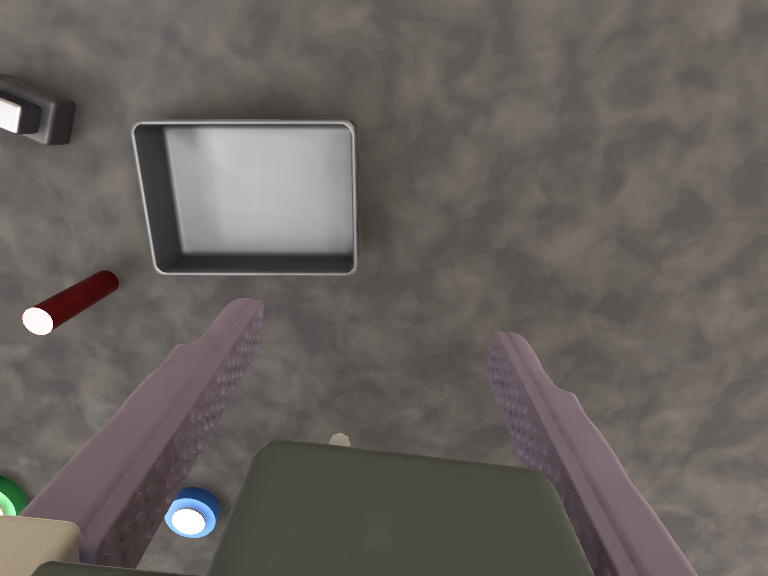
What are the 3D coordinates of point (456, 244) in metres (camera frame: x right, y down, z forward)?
(0.071, -0.043, 0.461)

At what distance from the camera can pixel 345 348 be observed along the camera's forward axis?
1.640ft

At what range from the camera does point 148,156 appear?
15.64 inches

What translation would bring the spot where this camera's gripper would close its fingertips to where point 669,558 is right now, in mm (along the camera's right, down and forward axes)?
(51, 29, -87)

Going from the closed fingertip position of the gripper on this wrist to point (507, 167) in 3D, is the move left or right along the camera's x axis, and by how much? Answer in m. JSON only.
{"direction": "right", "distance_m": 0.116}

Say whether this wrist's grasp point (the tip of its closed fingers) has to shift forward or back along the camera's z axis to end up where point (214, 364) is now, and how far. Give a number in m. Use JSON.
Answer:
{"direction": "back", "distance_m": 0.048}

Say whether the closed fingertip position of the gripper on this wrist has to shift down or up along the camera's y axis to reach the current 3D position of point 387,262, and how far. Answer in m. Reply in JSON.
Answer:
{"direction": "up", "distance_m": 0.043}

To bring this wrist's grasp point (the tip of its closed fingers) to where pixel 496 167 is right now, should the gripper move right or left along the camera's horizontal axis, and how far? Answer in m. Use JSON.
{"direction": "right", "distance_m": 0.106}

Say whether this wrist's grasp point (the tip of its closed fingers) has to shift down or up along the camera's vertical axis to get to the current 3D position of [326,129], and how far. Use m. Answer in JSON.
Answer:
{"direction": "up", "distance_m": 0.159}

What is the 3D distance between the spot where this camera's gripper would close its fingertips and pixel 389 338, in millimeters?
330

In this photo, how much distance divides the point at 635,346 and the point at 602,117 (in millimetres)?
238

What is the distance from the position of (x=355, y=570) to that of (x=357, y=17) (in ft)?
1.436

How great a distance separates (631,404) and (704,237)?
192 millimetres

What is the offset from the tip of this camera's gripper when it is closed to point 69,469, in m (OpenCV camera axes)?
(-0.052, 0.014, -0.086)

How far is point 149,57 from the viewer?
407 millimetres

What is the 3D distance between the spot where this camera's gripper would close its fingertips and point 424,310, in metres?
0.320

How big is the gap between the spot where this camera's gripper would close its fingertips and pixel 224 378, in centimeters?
5.9

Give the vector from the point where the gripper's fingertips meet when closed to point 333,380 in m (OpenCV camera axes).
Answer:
(-0.053, 0.083, 0.345)

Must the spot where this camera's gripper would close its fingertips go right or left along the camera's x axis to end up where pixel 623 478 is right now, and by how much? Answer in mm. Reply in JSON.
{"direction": "right", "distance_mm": 53}

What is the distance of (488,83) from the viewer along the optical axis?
0.412 metres
